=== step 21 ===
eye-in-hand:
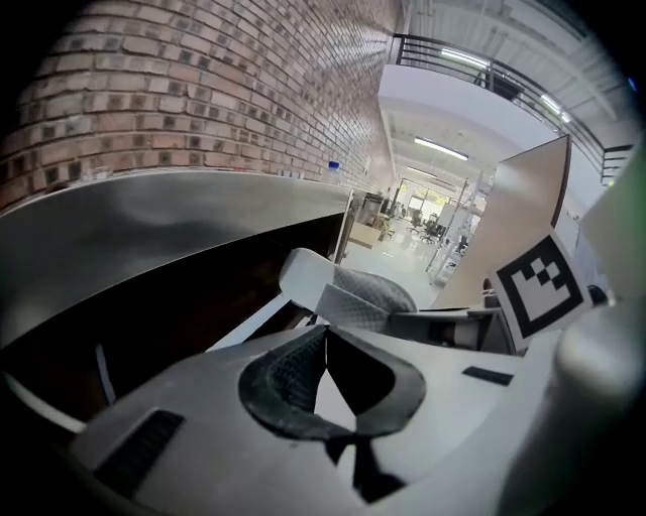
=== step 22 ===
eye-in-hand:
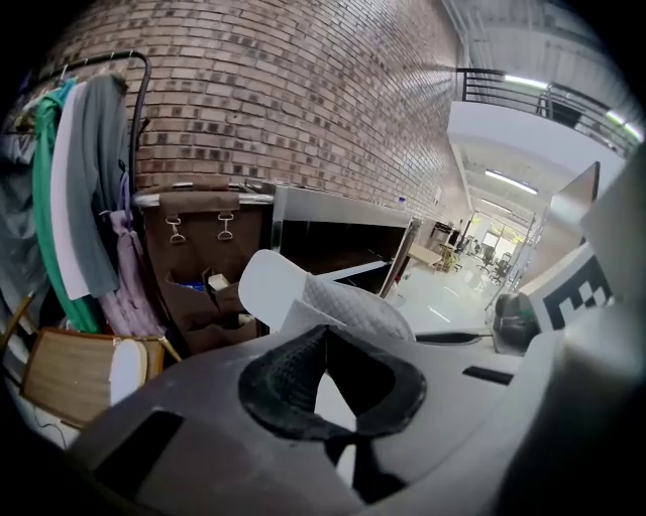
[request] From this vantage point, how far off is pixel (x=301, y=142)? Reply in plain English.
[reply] Pixel (x=301, y=142) sits 72.4 cm from the camera.
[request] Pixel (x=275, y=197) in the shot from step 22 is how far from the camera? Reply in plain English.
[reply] Pixel (x=275, y=197) in the shot from step 22 lies at roughly 31.2 cm from the camera.
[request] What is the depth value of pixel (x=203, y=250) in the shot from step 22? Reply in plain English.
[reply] Relative to the camera, pixel (x=203, y=250) in the shot from step 22 sits at a depth of 28.7 cm.
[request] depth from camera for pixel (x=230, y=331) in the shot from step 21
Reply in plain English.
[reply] In camera coordinates, pixel (x=230, y=331) in the shot from step 21 has a depth of 28.0 cm.
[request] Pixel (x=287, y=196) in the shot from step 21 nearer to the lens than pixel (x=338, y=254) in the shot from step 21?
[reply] yes
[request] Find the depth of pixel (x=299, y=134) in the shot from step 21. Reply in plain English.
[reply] From the lens, pixel (x=299, y=134) in the shot from step 21 is about 80.5 cm away.
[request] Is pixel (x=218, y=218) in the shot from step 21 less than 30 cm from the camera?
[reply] yes
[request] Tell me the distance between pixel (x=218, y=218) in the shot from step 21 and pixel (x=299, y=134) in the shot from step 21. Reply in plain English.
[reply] Straight-line distance, pixel (x=218, y=218) in the shot from step 21 to pixel (x=299, y=134) in the shot from step 21: 99.0 cm.
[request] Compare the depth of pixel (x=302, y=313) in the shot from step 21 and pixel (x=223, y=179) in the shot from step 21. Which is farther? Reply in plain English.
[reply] Of the pair pixel (x=302, y=313) in the shot from step 21 and pixel (x=223, y=179) in the shot from step 21, the one farther out is pixel (x=302, y=313) in the shot from step 21.
